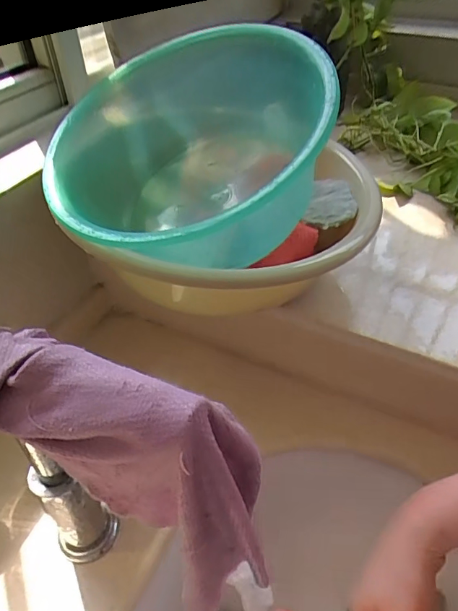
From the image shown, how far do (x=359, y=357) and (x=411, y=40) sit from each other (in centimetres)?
62.8

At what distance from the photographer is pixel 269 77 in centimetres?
53.5

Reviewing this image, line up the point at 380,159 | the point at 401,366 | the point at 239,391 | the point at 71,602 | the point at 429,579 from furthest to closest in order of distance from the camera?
the point at 380,159 > the point at 239,391 > the point at 401,366 > the point at 71,602 > the point at 429,579

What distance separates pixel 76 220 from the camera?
1.315 ft

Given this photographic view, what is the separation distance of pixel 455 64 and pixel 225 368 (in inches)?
30.71

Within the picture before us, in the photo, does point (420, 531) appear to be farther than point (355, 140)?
No

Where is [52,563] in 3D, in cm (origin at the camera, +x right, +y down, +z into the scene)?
(-16.0, 23.4, 41.2)

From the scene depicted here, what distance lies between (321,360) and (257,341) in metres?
0.087

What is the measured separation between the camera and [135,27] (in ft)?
1.955

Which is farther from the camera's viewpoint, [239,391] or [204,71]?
[239,391]

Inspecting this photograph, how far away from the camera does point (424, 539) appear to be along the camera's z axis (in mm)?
352

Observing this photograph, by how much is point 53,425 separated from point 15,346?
0.167 feet

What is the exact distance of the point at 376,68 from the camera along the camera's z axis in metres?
0.833

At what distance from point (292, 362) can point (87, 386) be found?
0.362 metres

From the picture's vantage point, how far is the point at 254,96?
58.8 cm

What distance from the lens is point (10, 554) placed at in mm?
424

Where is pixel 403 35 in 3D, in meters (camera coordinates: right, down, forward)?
(0.301, -0.466, 0.783)

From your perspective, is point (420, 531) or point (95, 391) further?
point (420, 531)

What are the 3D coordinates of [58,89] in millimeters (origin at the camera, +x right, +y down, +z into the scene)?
(-212, -269, 567)

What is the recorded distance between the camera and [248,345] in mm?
582

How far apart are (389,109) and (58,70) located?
20.00 inches

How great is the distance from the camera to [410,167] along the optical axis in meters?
0.711

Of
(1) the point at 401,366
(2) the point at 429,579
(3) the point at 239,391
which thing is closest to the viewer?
(2) the point at 429,579
